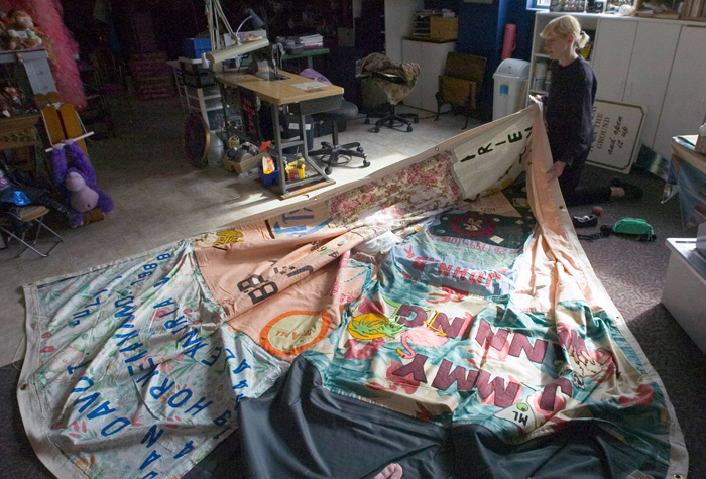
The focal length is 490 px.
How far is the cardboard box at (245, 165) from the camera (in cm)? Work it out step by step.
Edge pixels: (222, 160), (263, 156)
Actual size ~ 36.1 cm
Size in the image = sqrt((263 - 222)**2 + (160 - 156)**2) = 41 px
Distance from the camera = focal length * actual size / size in the image = 490 * 36.1 / 41 = 431.4 cm
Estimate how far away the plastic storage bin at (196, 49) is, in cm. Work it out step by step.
Edge pixels: (182, 48), (211, 48)
Actual size ~ 26.5 cm
Size in the image = 211 - 182 = 29 px
Distance from the camera = focal length * actual size / size in the image = 490 * 26.5 / 29 = 447.8 cm
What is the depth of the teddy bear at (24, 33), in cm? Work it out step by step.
Edge pixels: (0, 40), (43, 40)
Actual size ~ 31.1 cm
Size in the image = 43 - 0 = 43 px
Distance from the camera = focal length * actual size / size in the image = 490 * 31.1 / 43 = 354.4 cm
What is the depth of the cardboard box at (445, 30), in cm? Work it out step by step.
Edge pixels: (429, 29), (458, 29)
Actual size ~ 33.6 cm
Size in the image = 458 - 429 = 29 px
Distance from the camera = focal length * actual size / size in the image = 490 * 33.6 / 29 = 567.7 cm
